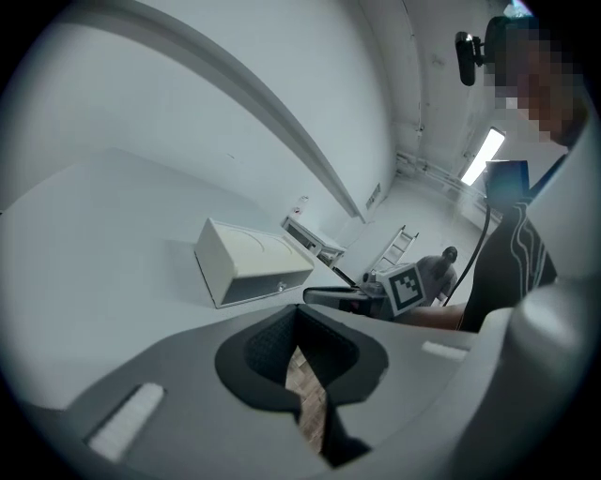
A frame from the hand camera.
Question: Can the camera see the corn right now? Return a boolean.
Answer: false

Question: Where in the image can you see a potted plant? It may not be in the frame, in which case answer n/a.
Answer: n/a

Question: Estimate the distance from the camera to the spot at pixel (264, 186). I need it in m. Number only.
Answer: 1.199

Question: Let me know the depth of the spot at pixel (346, 121). I need it in m. Number only.
Answer: 1.140

Question: Where in the image can you see any box? It may not be in the frame, in which case answer n/a.
Answer: (249, 263)

